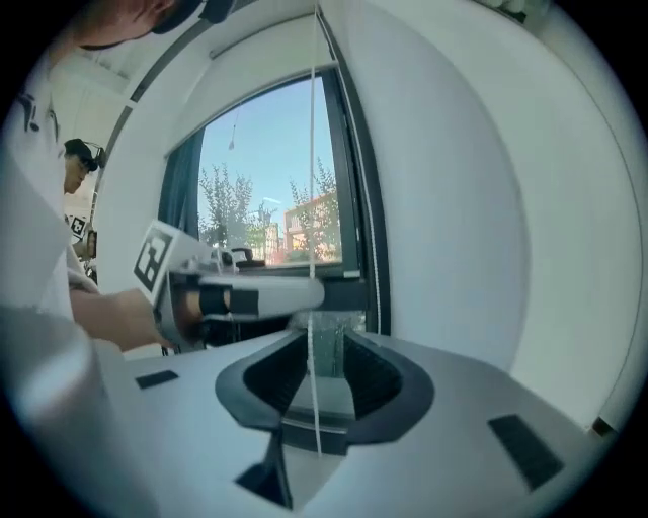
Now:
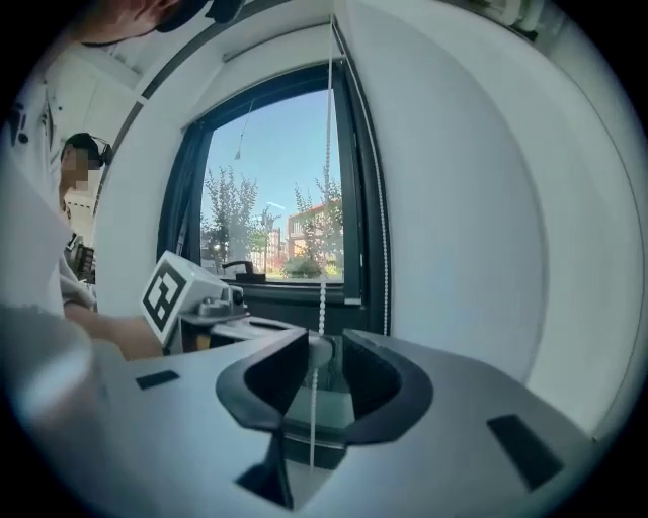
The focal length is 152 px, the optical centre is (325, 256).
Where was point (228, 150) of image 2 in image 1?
[220, 146]
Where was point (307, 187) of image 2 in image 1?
[302, 179]
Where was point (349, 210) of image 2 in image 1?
[344, 196]
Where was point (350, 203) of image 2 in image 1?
[345, 189]
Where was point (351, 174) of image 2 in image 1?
[344, 162]
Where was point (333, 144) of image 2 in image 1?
[325, 136]
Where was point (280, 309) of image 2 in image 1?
hidden
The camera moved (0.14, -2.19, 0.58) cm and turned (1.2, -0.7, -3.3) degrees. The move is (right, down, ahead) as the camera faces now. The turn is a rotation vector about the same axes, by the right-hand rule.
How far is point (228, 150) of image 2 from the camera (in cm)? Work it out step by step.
In image 1: (220, 146)
Lens distortion: too large to triangulate
Estimated depth ~ 49.6 cm
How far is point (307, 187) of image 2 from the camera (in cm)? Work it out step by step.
In image 1: (302, 179)
Lens distortion: small
Corrected for the turn = (302, 179) rotated by (-1.2, 0.7, 3.3) degrees = (308, 182)
Parallax in y = 182 - 187 = -5 px, too small to triangulate
Estimated depth ~ 41.8 cm
